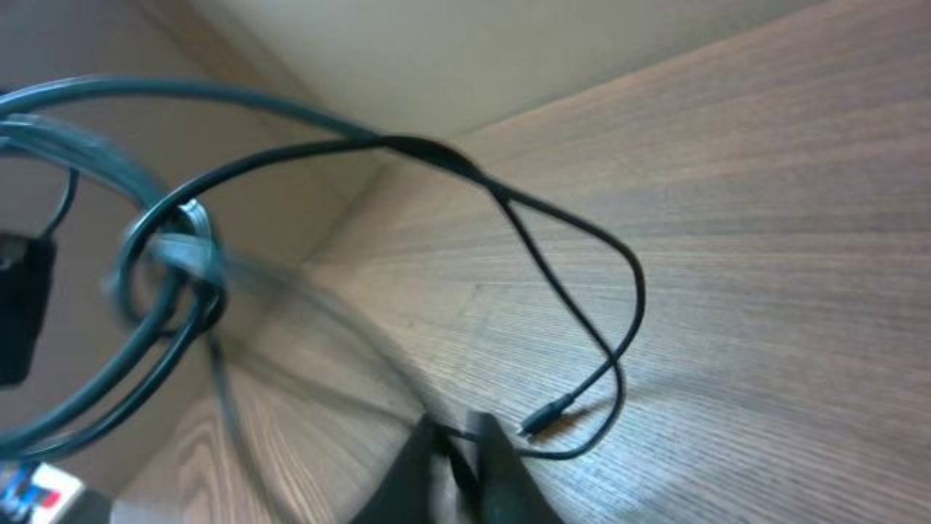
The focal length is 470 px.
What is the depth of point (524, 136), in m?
0.584
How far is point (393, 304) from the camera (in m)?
0.529
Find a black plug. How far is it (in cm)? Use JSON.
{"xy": [547, 414], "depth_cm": 27.6}
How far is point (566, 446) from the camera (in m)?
0.258
